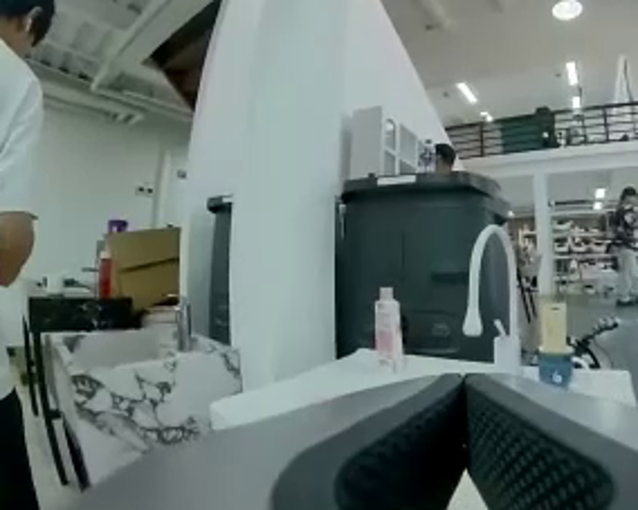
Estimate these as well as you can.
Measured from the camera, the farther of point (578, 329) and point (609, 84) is point (609, 84).
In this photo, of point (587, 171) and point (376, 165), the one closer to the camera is point (376, 165).
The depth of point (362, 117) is 2.40m.
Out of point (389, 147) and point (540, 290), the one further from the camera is point (540, 290).
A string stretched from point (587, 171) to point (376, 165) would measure 4.66m.
